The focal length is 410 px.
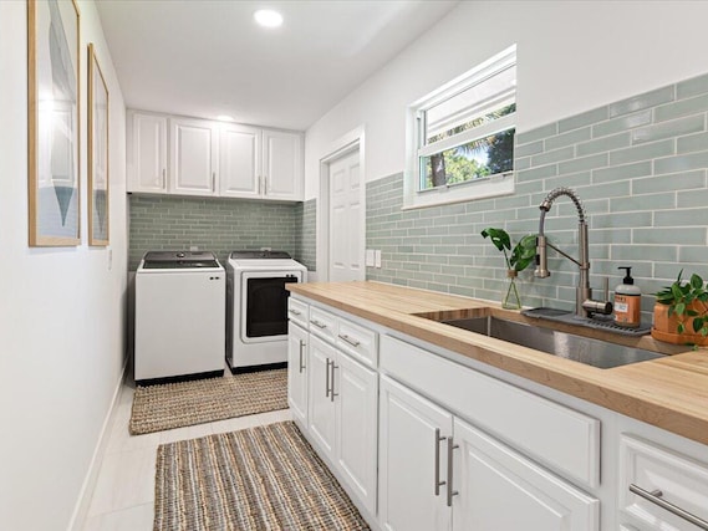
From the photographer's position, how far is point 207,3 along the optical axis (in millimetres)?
2142

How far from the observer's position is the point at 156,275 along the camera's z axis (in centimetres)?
346

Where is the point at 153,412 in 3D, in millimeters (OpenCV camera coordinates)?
(-1356, 997, 2874)

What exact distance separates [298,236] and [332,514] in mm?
3282

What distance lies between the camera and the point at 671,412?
0.61 metres

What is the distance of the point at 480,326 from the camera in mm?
1706

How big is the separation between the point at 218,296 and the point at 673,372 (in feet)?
11.1

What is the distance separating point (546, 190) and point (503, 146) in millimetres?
419

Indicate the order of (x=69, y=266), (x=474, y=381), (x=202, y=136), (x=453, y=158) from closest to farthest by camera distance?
(x=474, y=381)
(x=69, y=266)
(x=453, y=158)
(x=202, y=136)

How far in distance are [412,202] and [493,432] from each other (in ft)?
5.62

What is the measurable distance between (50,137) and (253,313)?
263cm

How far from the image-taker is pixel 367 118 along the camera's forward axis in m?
3.00

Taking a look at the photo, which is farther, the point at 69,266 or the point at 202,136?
the point at 202,136

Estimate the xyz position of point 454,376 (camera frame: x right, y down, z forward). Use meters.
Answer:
(0.28, 0.30, 1.13)

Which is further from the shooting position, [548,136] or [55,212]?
[548,136]

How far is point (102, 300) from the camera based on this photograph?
92.8 inches

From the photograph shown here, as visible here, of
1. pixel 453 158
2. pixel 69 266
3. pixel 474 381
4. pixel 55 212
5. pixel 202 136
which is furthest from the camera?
pixel 202 136

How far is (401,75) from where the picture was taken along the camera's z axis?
2585 mm

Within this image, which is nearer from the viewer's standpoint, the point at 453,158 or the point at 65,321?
the point at 65,321

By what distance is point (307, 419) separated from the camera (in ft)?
7.48

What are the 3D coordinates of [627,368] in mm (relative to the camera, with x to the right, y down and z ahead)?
(565, 213, 832)

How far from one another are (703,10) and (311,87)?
2535 millimetres

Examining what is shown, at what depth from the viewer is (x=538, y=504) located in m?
0.86
